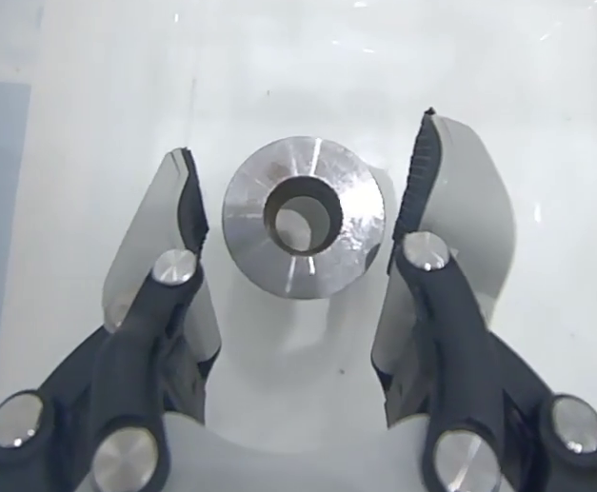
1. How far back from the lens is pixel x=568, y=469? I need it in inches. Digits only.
3
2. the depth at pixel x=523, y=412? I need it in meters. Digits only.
0.08
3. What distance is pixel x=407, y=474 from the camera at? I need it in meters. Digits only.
0.06
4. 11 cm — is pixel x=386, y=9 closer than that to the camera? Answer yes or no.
No.
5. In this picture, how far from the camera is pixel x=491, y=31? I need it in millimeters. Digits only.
154
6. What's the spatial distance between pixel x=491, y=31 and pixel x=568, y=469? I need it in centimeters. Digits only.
14
